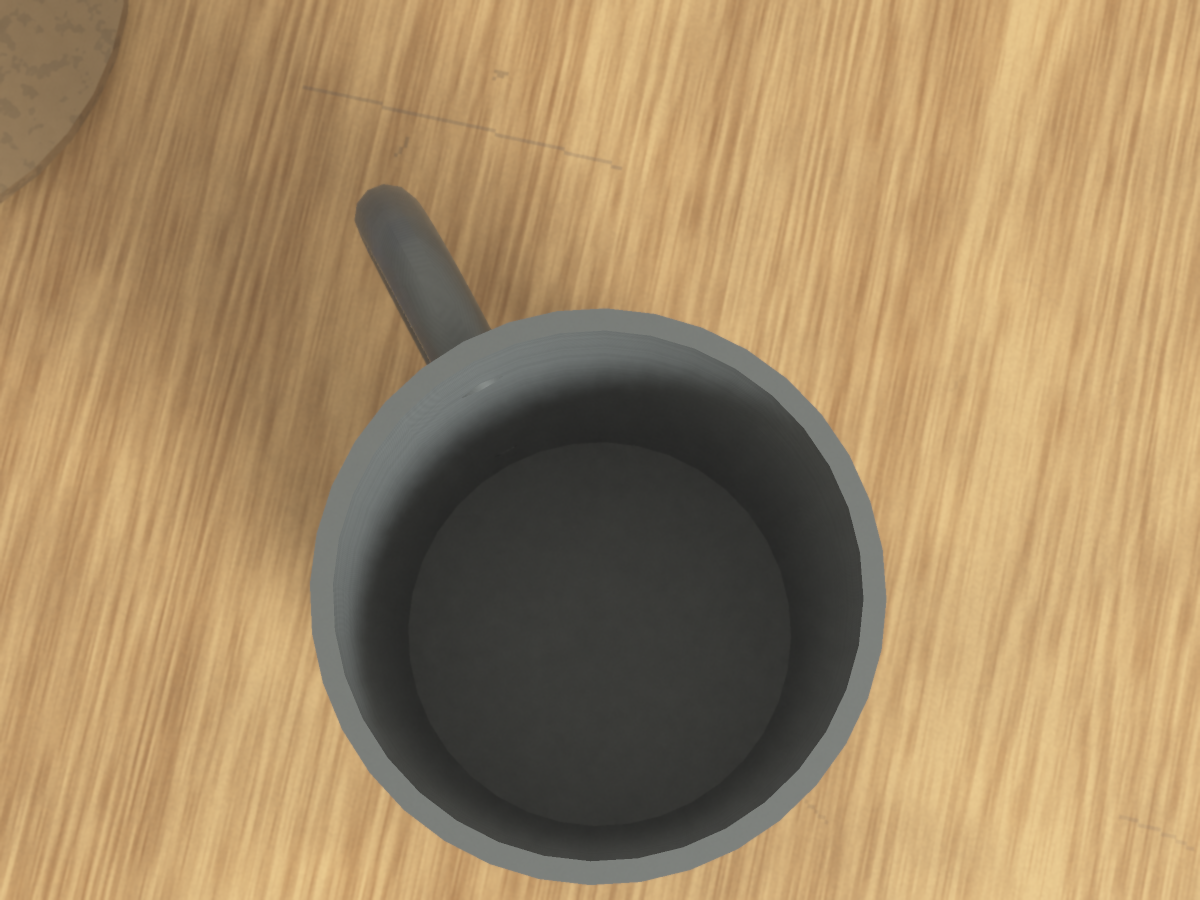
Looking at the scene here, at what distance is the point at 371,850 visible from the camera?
1.242ft

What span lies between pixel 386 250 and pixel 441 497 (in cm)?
7.0

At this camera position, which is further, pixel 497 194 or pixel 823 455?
pixel 497 194

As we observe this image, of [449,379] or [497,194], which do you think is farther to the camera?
[497,194]

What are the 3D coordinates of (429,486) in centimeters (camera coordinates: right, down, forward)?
(-2.7, 0.6, 33.8)

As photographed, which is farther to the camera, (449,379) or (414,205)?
(414,205)

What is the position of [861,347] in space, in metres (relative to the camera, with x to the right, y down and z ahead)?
(0.049, -0.019, 0.391)

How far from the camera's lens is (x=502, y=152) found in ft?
1.299

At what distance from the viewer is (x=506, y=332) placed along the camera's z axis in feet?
0.914

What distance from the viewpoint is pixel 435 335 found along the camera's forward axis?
29.4 centimetres

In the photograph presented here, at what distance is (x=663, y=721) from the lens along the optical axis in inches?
14.87

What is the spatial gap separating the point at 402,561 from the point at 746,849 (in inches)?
3.32

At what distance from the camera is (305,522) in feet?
1.269

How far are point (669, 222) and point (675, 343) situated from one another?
0.390 ft

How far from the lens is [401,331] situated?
391mm

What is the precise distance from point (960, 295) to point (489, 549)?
100mm

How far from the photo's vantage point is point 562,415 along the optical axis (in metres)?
0.348
